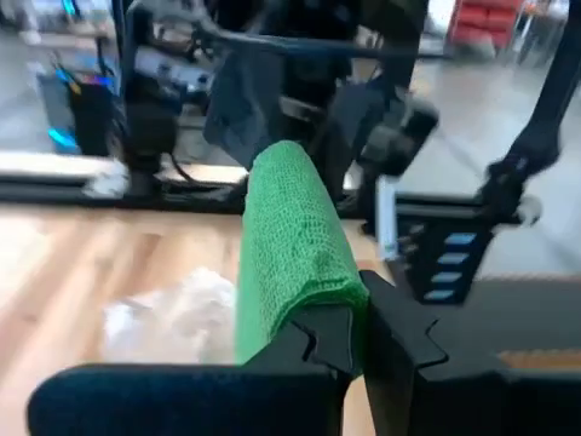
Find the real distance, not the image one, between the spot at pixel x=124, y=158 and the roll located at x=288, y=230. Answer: 22.0 inches.
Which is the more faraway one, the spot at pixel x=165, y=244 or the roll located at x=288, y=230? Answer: The spot at pixel x=165, y=244.
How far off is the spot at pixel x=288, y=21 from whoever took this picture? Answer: 8.7 inches.
